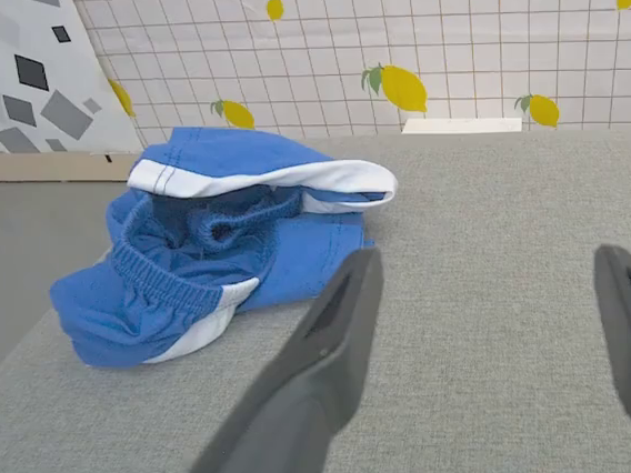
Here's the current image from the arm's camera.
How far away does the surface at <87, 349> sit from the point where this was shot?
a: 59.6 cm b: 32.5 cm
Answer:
b: 32.5 cm
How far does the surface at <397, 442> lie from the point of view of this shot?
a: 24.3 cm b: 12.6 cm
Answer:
a: 24.3 cm
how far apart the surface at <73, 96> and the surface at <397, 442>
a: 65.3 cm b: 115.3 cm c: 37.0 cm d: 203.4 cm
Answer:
b: 115.3 cm
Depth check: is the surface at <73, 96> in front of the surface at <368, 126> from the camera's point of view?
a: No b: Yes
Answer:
a: No
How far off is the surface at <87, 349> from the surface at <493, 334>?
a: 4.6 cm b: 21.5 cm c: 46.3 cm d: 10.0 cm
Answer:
b: 21.5 cm
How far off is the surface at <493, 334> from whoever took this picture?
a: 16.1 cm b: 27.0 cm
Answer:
b: 27.0 cm
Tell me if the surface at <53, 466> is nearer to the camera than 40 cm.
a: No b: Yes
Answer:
b: Yes
